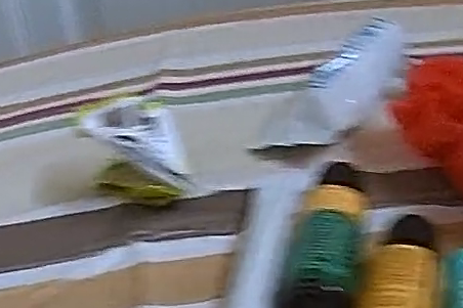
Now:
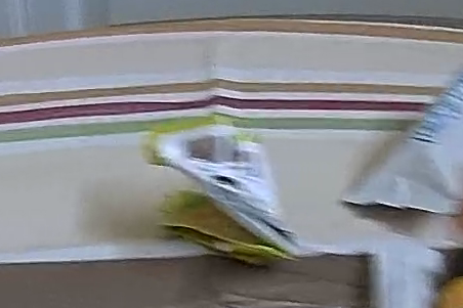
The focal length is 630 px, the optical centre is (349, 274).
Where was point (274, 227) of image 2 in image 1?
[170, 171]
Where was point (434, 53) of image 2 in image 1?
[369, 19]
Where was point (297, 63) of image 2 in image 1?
[237, 46]
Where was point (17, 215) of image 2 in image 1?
out of view
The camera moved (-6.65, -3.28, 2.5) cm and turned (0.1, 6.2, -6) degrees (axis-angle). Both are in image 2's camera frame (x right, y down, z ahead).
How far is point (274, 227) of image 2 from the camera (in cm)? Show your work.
Match in image 1: (170, 171)
Lens distortion: too large to triangulate
Depth ~ 20.6 cm
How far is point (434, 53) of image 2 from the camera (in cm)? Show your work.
Match in image 1: (369, 19)
Lens distortion: too large to triangulate
Depth ~ 37.9 cm
